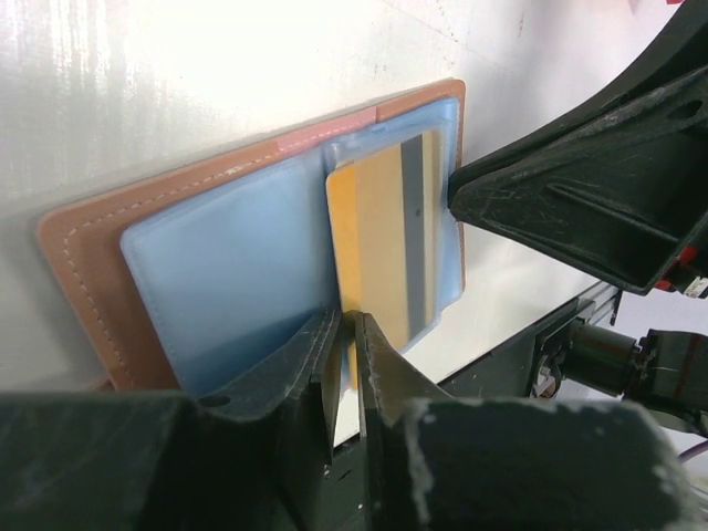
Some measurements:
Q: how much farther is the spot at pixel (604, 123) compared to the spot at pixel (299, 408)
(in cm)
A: 8 cm
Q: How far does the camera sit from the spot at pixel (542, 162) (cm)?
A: 16 cm
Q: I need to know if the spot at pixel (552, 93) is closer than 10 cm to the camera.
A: no
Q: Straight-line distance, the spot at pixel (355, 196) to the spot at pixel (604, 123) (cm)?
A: 10 cm
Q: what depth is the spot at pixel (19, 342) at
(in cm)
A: 9 cm
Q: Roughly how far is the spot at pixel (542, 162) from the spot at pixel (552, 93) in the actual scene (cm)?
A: 13 cm
